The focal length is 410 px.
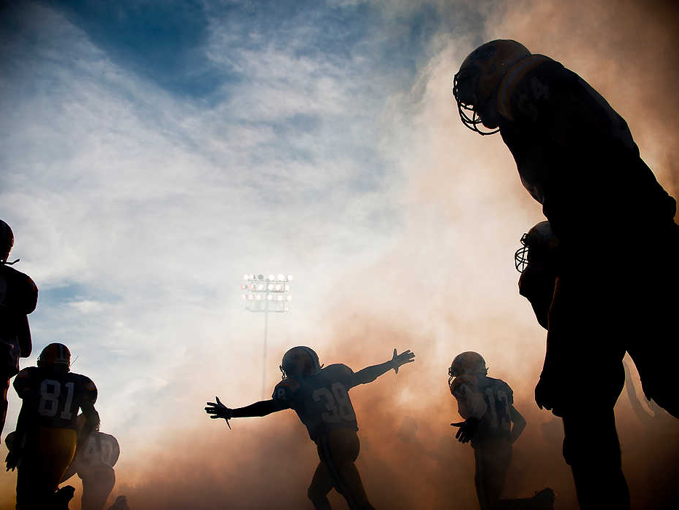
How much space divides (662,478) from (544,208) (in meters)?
8.36

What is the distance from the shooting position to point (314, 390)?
19.9ft

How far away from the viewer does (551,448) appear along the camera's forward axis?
10018mm

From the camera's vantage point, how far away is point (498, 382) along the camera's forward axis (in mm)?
6497

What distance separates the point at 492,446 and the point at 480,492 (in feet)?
1.98

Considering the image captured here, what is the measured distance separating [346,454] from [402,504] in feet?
19.9

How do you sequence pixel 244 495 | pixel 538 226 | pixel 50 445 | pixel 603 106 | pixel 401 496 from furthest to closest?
pixel 244 495 → pixel 401 496 → pixel 50 445 → pixel 538 226 → pixel 603 106

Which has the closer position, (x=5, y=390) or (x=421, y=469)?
(x=5, y=390)

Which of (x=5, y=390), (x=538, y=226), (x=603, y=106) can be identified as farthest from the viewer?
(x=5, y=390)

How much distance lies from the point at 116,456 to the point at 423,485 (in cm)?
747

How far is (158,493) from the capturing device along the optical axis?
13.3 metres

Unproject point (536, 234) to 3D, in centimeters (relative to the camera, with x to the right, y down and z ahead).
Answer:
(113, -12, 238)

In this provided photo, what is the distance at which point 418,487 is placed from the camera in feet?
35.3

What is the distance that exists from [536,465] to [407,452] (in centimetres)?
386

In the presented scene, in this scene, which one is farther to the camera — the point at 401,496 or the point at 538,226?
the point at 401,496

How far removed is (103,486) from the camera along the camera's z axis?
8.91 m

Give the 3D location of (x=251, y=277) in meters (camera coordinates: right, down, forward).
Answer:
(-6.28, 1.60, 29.61)

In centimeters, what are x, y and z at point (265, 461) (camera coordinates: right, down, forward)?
(-255, 711, 1426)

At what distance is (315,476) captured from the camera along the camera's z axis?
624cm

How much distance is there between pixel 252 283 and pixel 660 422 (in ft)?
81.7

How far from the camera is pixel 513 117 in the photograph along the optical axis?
2082 millimetres

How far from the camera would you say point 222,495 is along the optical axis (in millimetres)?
12747
